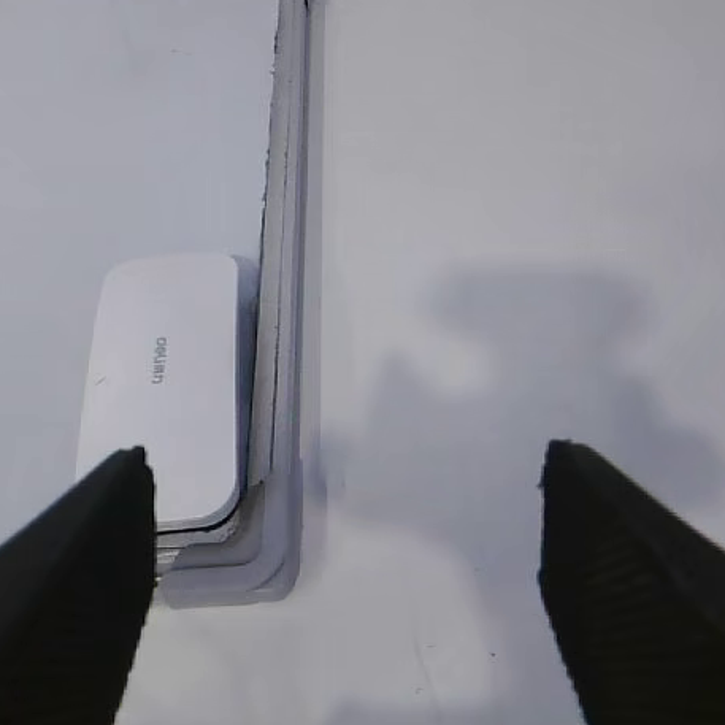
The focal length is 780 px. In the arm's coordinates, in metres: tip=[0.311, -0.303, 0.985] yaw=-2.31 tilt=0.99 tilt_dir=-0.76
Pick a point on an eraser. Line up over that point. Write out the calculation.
Eraser: at (164, 389)
Spot straight below the gripper: (319, 688)
Gap right in the image ≈ -0.064 m
Gap up in the image ≈ 0.111 m
Image right, in the arm's axes = (cos(yaw), sin(yaw)) = (cos(-2.31), sin(-2.31)) = (-0.674, -0.739)
Image up, in the arm's axes = (-sin(yaw), cos(yaw)) = (0.739, -0.674)
Move = gap right * image right + gap up * image up = -0.064 * (-0.674, -0.739) + 0.111 * (0.739, -0.674) = (0.125, -0.028) m
New position = tip + move = (0.311, -0.303) + (0.125, -0.028) = (0.436, -0.331) m
Length of the move = sqrt(0.125^2 + (-0.028)^2) = 0.128 m
Lined up before moving (within 0.02 m)? 0.128 >= 0.02, so no
